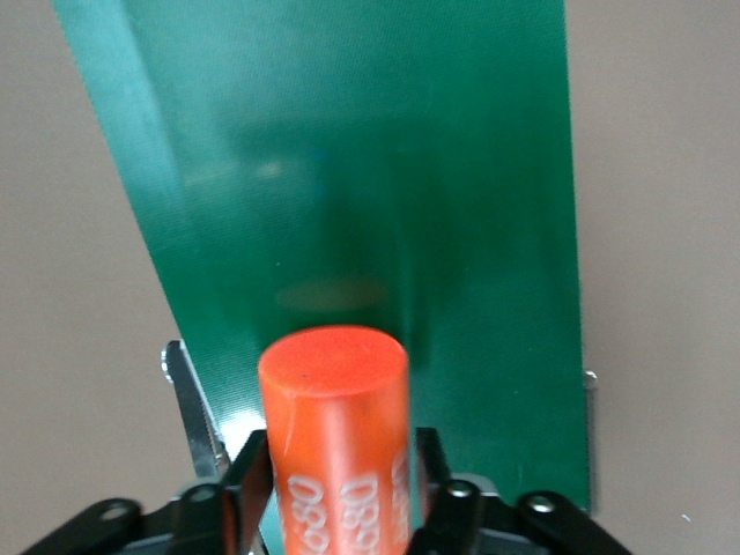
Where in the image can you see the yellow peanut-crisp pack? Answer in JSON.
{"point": null}
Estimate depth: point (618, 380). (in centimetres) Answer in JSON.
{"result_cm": 26.6}
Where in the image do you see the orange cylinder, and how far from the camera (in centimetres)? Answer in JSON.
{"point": [335, 393], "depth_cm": 12.1}
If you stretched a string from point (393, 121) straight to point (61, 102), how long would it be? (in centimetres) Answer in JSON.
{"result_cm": 15.7}
